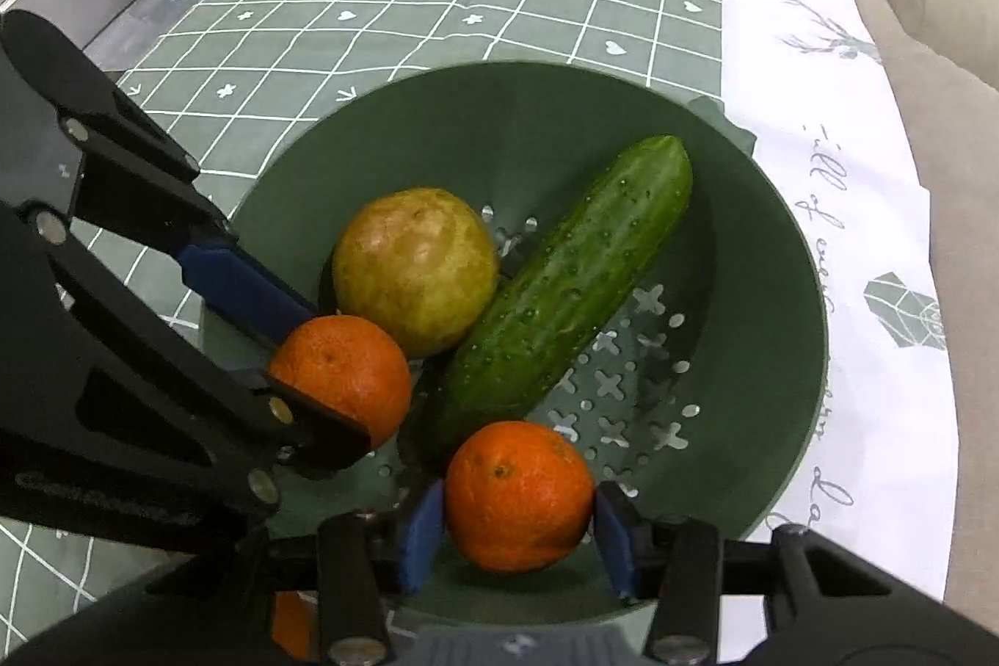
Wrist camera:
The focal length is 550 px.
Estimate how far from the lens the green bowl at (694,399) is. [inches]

8.4

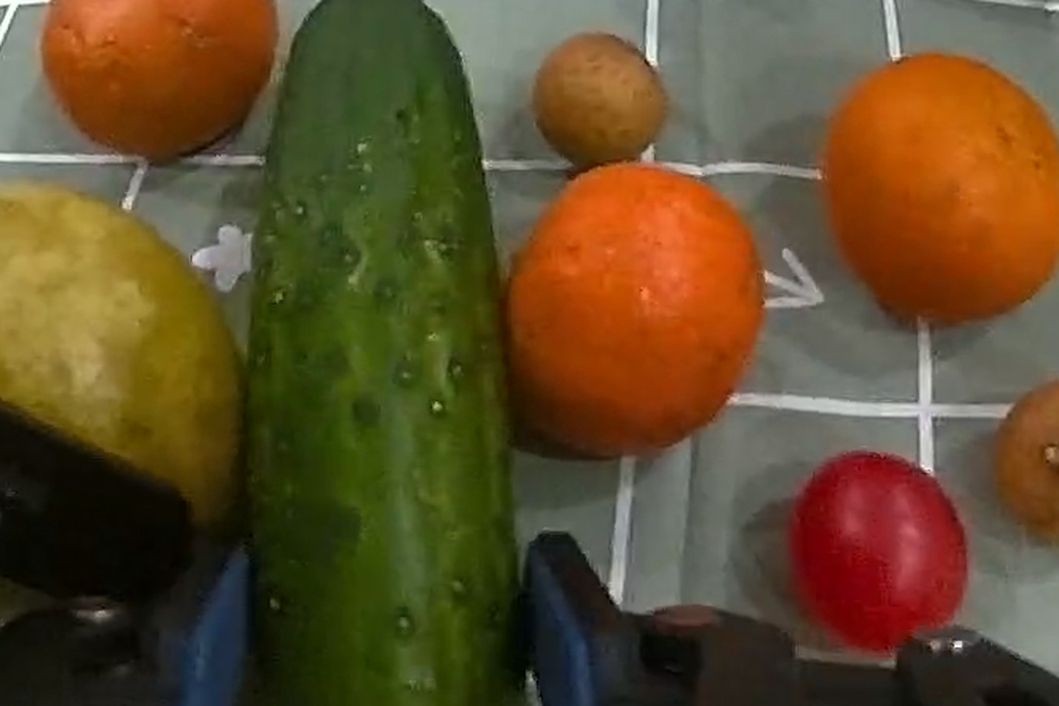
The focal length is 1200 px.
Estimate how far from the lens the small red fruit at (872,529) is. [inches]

5.9

